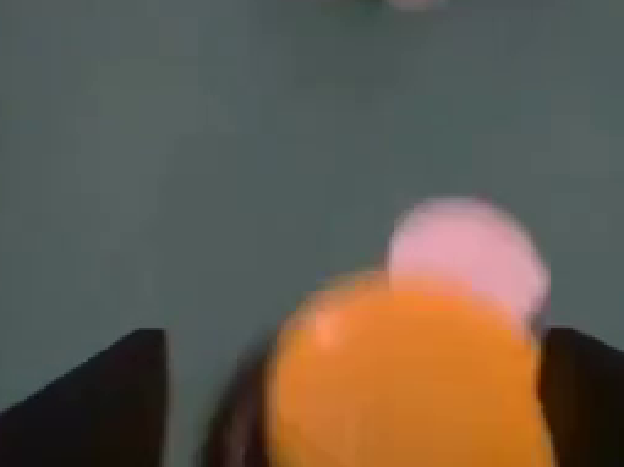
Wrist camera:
camera-to-spot at pixel (615, 226) distance = 13 inches
dist the spot at pixel (351, 187) to the yellow cap at (412, 424) = 8 inches
the yellow cap at (412, 424) or the spot at pixel (223, 182) farther away = The spot at pixel (223, 182)
